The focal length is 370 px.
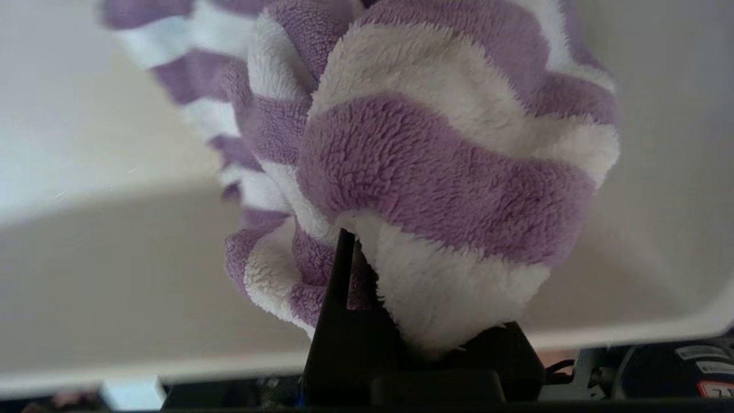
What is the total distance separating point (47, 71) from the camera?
8.61 inches

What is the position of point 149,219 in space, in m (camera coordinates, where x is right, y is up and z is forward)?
(-0.162, -0.008, 0.271)

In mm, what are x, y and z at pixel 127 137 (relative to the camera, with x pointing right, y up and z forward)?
(-161, 48, 244)

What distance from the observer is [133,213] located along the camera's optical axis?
0.900 feet

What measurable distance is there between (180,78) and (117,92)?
0.046 metres

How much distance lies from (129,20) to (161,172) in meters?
0.099

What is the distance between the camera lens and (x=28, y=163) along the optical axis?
0.254 m

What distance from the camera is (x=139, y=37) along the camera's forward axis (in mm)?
203

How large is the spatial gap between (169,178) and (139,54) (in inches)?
3.36

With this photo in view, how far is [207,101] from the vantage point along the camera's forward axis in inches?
8.63

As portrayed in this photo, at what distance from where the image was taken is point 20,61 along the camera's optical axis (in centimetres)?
21.5

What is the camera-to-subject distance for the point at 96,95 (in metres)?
0.227

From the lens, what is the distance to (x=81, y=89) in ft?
0.740

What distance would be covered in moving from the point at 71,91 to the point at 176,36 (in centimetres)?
8.6

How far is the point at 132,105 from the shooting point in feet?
0.757

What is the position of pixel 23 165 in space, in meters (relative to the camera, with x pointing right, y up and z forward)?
(-0.240, 0.030, 0.254)
